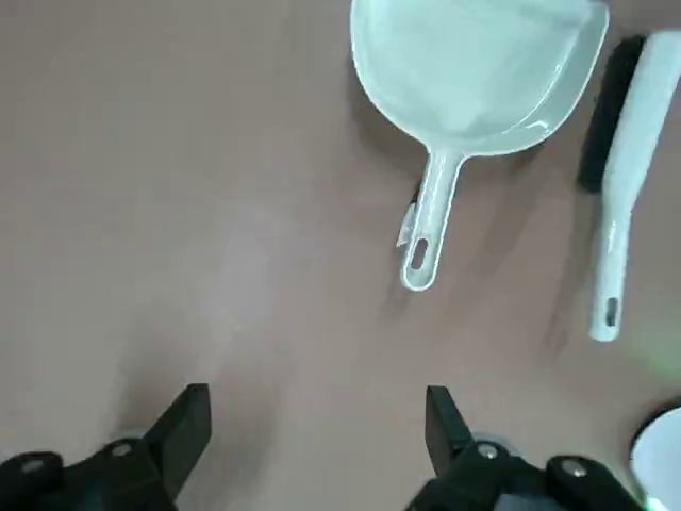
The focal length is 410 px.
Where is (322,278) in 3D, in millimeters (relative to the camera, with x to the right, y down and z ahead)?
(-22, 19, 461)

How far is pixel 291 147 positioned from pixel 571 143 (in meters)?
0.29

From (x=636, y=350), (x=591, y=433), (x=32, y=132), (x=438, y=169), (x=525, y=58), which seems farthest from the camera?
(x=591, y=433)

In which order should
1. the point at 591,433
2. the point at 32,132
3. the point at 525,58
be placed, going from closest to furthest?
the point at 525,58 < the point at 32,132 < the point at 591,433

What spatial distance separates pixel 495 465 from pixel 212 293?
41.7 centimetres

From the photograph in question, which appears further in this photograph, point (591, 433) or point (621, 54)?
point (591, 433)

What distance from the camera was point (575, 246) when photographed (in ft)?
1.48

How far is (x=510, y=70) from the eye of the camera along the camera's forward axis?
1.300ft

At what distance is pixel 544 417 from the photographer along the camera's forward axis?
1.673 feet

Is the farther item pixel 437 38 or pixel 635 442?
pixel 635 442

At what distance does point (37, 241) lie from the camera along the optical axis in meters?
0.45

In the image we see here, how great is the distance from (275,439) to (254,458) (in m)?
0.04

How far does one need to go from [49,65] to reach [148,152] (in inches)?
4.74

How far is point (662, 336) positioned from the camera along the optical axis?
479 mm

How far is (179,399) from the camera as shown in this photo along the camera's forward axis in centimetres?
12.8

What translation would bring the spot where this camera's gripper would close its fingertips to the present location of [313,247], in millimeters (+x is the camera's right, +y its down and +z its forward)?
(-23, -66, 296)

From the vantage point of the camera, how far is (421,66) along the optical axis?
0.40 m

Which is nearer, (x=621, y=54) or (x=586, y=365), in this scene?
(x=621, y=54)

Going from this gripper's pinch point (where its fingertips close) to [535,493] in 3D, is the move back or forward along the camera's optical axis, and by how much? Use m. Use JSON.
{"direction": "back", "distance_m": 0.065}

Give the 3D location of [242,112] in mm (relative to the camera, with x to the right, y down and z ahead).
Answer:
(-101, -150, 414)

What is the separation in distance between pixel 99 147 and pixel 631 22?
538 millimetres

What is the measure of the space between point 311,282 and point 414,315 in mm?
124

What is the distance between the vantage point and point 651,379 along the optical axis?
0.49m

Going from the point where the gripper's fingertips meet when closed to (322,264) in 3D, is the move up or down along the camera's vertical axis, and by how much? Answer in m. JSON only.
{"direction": "up", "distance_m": 0.047}

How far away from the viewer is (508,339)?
48.1cm

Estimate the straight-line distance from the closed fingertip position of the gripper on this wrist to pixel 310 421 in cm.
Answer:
38.8

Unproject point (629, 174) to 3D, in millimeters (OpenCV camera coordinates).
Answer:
(260, -79, 371)
